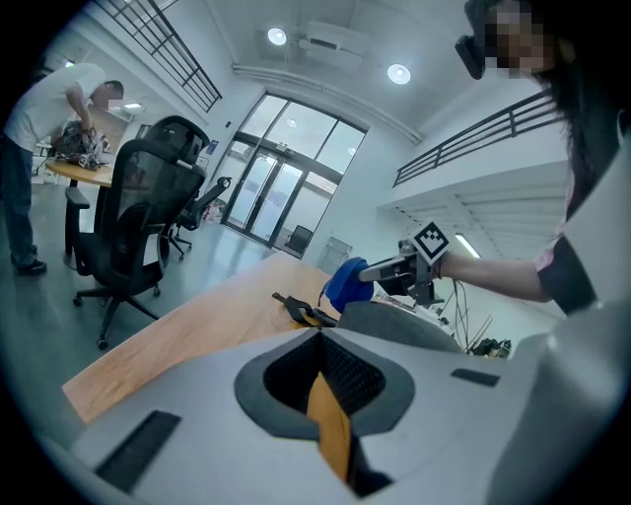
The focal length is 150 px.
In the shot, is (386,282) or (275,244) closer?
(386,282)

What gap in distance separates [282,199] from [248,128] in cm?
266.8

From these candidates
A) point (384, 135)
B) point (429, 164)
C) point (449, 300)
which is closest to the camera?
point (429, 164)

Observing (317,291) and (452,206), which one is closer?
(317,291)

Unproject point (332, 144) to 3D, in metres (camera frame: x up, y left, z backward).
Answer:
(3.181, -0.427, -3.757)

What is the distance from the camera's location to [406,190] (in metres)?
2.590

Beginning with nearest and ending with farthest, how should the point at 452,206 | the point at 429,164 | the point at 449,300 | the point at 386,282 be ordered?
the point at 386,282, the point at 452,206, the point at 429,164, the point at 449,300

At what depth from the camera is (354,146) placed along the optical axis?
376.4 centimetres

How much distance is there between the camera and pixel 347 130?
3693mm

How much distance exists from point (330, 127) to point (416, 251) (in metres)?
5.101

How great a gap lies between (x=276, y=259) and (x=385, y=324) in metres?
0.601

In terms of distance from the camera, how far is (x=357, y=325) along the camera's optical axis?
0.250m

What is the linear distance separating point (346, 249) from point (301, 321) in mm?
3567

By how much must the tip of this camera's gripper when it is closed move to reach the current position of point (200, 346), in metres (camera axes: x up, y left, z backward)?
(-0.079, 0.175, -0.049)

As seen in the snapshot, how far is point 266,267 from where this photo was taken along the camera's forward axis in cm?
56.9

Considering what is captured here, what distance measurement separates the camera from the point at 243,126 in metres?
3.542

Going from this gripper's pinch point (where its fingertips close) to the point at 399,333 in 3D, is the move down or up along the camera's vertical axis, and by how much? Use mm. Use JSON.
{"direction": "down", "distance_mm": 83}

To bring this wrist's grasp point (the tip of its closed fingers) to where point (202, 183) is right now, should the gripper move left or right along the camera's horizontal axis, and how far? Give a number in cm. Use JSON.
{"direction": "left", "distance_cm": 67.1}

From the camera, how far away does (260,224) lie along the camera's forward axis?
13.166 ft

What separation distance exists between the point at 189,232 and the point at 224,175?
2.547 m

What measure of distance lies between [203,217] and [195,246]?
2.069 metres

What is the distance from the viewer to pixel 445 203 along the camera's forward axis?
2221mm

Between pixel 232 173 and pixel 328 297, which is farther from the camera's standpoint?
pixel 232 173

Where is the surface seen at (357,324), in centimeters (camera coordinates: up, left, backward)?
(-12.9, -7.2, -25.3)

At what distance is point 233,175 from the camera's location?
376.5cm

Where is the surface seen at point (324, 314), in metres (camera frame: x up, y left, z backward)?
(-0.175, -0.020, -0.414)

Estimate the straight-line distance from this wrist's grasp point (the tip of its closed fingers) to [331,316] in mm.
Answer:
378
